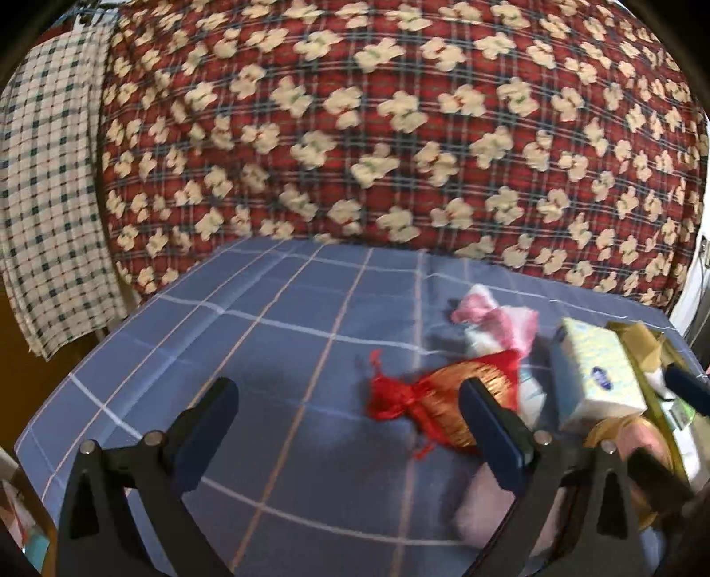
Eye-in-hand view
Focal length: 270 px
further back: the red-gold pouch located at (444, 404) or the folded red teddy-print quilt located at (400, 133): The folded red teddy-print quilt
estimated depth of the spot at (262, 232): 54.8 centimeters
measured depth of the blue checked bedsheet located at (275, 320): 30.0 centimeters
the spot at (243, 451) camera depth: 16.3 centimeters
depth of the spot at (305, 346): 26.6 centimeters
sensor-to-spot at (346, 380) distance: 23.1 centimeters
